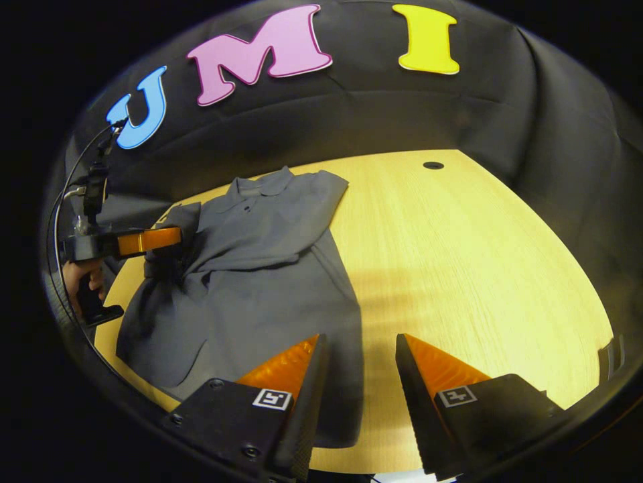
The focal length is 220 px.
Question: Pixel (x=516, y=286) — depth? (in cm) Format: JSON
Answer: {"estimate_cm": 16.6}

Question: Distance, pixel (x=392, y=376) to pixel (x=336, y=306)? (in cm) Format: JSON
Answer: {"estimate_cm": 10.5}

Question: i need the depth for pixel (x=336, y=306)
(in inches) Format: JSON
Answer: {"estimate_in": 8.9}

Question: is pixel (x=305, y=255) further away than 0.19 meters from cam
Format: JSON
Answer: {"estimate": true}

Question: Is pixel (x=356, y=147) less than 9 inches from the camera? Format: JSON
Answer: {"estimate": false}

